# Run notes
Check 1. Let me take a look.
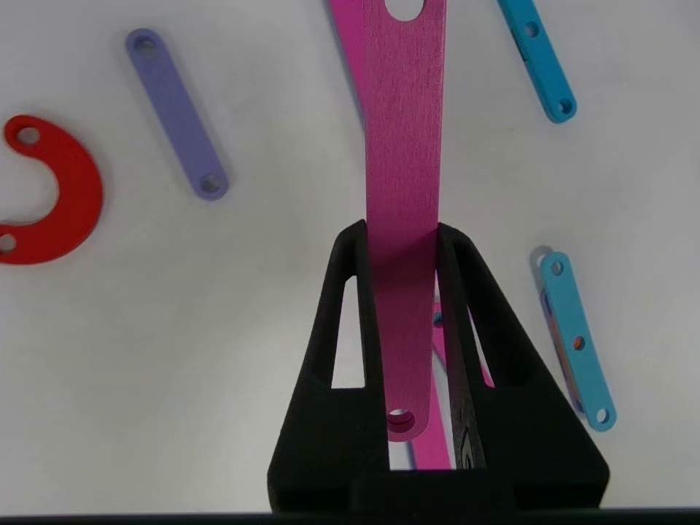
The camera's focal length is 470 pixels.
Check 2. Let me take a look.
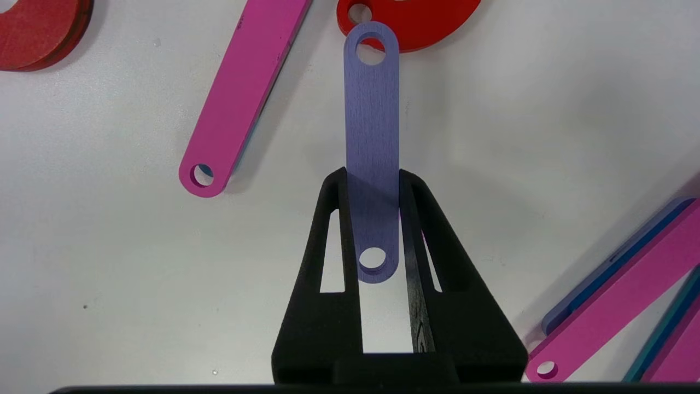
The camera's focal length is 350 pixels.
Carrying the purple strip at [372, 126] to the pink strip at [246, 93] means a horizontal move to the left in the frame.
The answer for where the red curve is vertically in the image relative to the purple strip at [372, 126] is up.
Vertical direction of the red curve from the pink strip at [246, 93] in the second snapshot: up
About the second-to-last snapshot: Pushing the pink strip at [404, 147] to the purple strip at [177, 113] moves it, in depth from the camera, farther
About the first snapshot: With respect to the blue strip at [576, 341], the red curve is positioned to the left in the frame.
